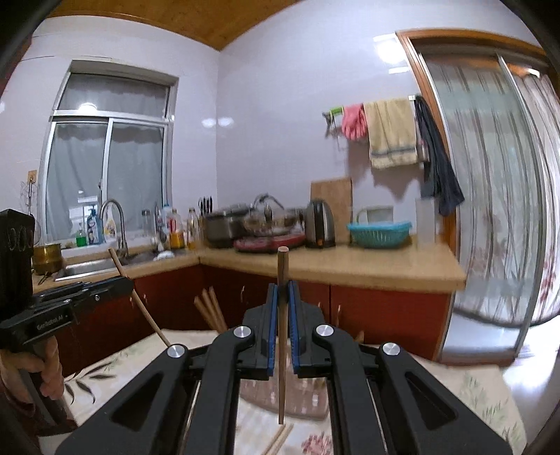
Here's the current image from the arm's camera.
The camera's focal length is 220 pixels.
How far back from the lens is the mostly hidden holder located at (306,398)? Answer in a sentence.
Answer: The mostly hidden holder located at (306,398) sits 272 mm from the camera.
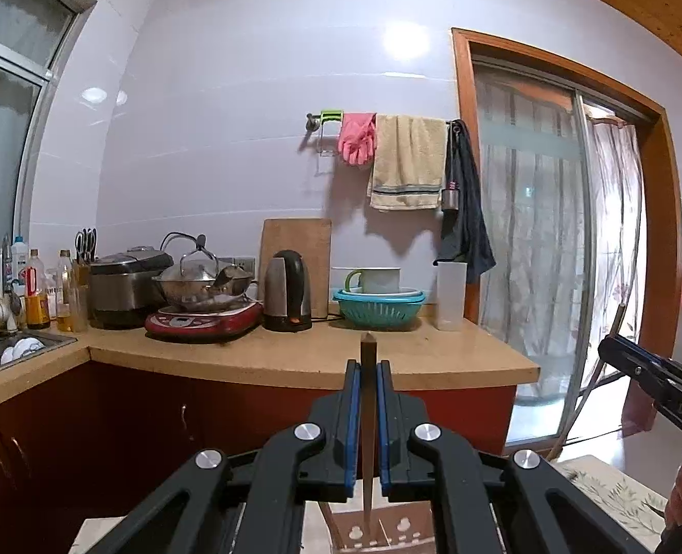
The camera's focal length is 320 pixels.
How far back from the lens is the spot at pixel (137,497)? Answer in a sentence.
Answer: The spot at pixel (137,497) sits 677 mm from the camera.
